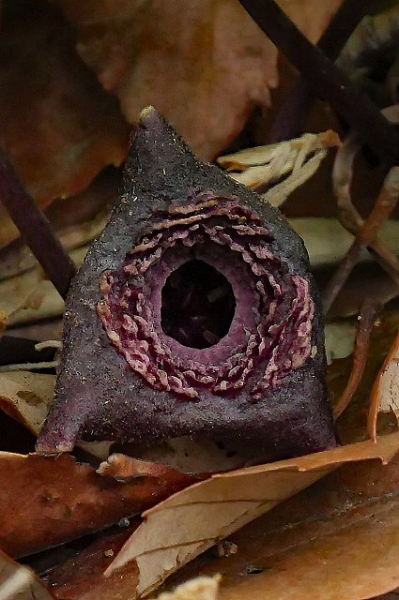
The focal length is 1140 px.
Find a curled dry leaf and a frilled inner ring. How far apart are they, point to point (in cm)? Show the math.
Curled dry leaf: at (280, 164), depth ≈ 11.0 cm
Frilled inner ring: at (228, 334), depth ≈ 10.0 cm
Offset across the image ≈ 1.7 cm
Depth offset = 11.0 − 10.0 = 1.0 cm
Straight-line distance = √(offset across the image² + depth offset²) = √(1.7² + 1.0²) = 2.0 cm
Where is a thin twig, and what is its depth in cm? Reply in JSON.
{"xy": [358, 355], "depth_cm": 10.9}
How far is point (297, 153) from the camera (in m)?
0.112
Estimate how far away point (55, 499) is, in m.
0.093
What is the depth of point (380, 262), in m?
0.123
